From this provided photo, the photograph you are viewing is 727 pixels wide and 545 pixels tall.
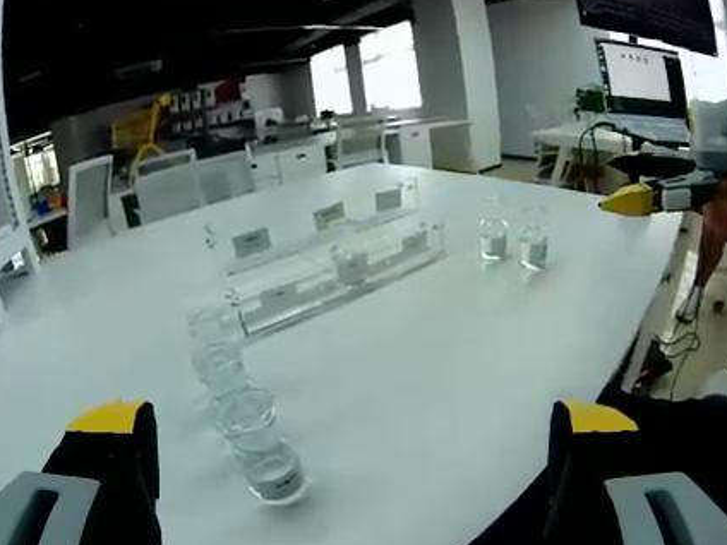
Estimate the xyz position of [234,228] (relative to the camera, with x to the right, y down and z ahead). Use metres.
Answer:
(-0.324, -0.105, 0.864)

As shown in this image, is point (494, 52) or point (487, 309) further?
point (494, 52)

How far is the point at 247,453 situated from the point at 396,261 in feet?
1.26

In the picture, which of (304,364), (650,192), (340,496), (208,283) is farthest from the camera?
(208,283)

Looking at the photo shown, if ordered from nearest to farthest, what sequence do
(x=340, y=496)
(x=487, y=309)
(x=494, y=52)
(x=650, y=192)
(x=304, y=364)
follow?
(x=340, y=496) → (x=650, y=192) → (x=304, y=364) → (x=487, y=309) → (x=494, y=52)

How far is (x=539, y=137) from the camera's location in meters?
2.18

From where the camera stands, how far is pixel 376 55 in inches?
202.99

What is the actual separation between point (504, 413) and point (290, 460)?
179mm

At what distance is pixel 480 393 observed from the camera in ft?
1.01

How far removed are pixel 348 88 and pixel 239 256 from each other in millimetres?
5935

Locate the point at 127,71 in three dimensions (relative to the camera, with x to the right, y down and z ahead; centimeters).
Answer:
(-368.3, -302.6, 411.3)

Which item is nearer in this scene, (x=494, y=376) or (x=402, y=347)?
(x=494, y=376)

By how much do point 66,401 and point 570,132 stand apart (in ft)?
8.86

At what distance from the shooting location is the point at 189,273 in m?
0.63

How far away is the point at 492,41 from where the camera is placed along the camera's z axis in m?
4.46

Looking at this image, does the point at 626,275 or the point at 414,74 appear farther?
the point at 414,74

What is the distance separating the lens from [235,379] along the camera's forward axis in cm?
25.1

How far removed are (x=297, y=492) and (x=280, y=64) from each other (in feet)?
21.90

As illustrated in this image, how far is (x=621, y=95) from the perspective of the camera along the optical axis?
0.73 meters

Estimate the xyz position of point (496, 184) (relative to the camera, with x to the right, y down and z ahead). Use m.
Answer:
(0.382, -0.244, 0.967)

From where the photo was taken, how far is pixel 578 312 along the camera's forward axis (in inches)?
15.18

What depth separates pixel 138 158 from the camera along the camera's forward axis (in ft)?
7.05

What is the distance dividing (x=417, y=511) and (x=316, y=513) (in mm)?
70
